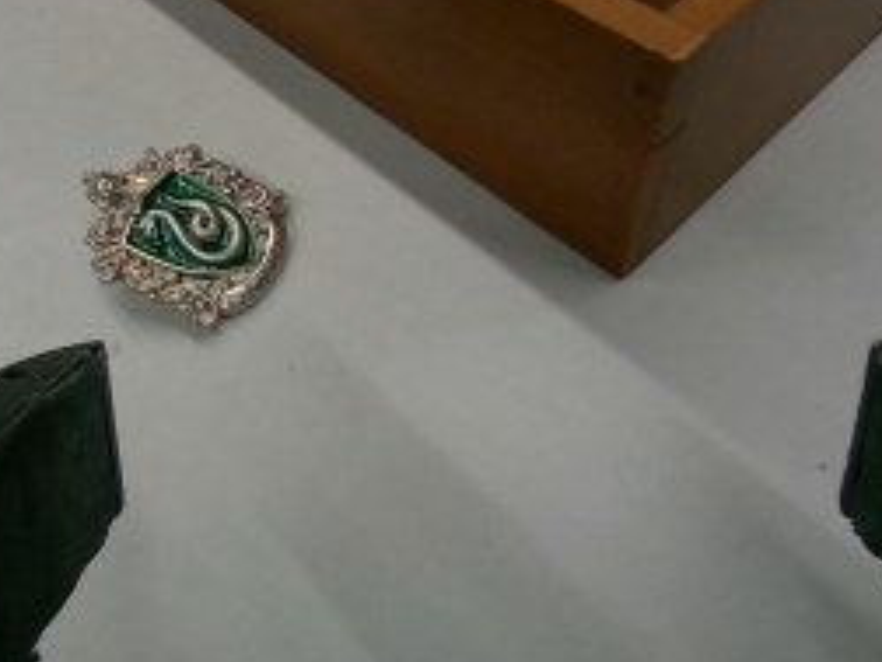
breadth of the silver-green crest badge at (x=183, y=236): 4 cm.
